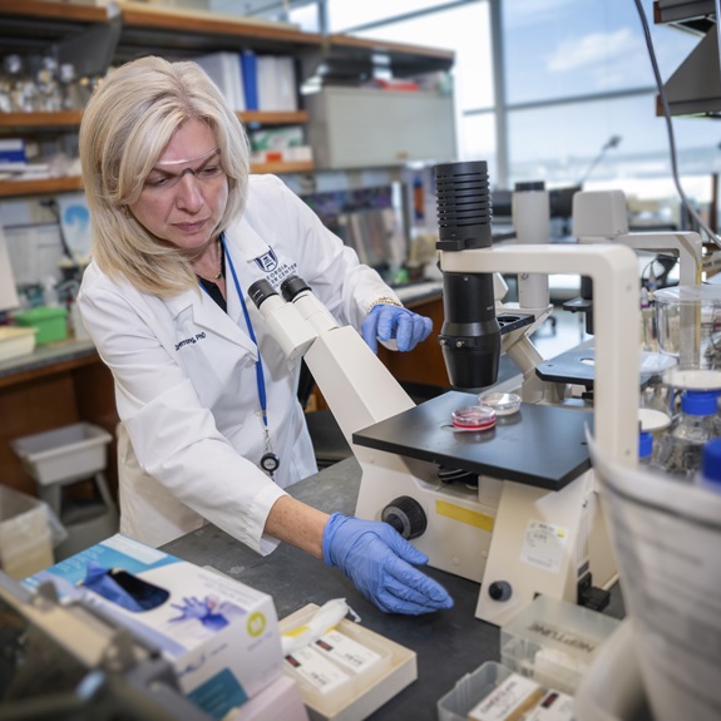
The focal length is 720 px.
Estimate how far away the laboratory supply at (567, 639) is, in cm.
75.7
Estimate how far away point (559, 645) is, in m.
0.729
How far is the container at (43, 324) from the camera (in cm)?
290.8
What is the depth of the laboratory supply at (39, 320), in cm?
290.8
